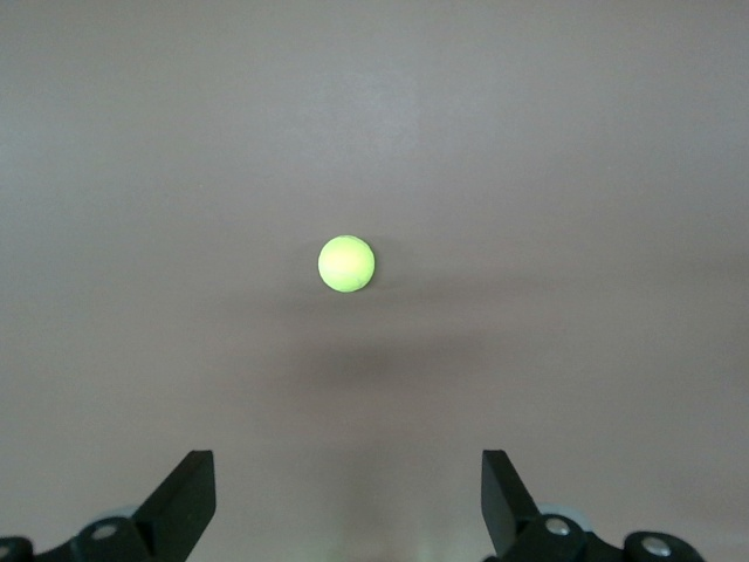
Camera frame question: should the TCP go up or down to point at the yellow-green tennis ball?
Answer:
Head up to aim at the yellow-green tennis ball.
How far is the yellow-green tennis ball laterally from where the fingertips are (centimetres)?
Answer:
Should be 2.5 centimetres left.
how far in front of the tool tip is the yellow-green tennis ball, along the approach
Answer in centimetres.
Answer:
35.7 centimetres more.
